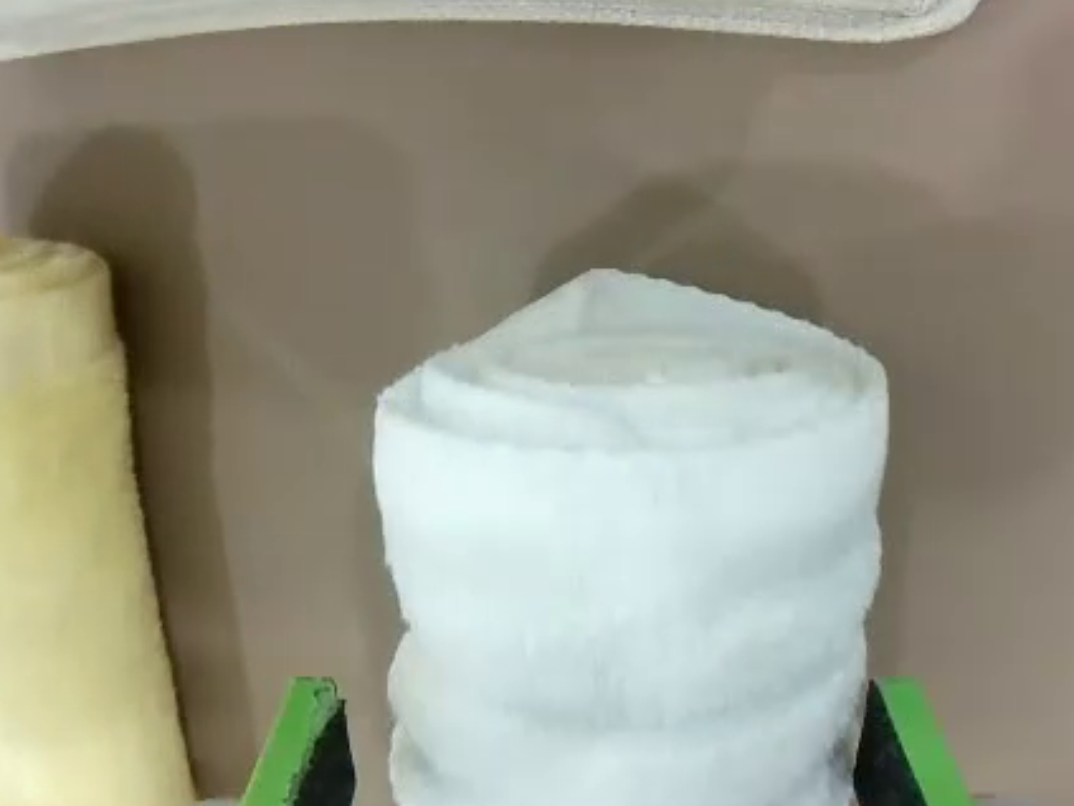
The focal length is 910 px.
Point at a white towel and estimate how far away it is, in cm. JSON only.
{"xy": [631, 614], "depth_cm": 11.8}
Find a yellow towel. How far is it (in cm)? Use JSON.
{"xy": [8, 536], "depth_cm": 17.2}
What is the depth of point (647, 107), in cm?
16.5
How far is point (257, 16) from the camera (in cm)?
17.3
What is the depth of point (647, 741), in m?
0.123
